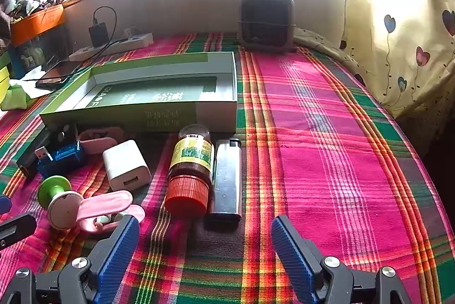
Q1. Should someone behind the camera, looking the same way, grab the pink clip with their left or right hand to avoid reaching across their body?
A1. Left.

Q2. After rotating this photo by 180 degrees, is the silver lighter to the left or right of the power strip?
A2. Left.

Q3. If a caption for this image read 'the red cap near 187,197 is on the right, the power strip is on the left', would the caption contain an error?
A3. No.

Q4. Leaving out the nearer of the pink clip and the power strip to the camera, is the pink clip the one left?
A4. No.

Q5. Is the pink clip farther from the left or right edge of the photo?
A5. Right.

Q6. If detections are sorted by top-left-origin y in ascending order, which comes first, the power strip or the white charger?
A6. The power strip.

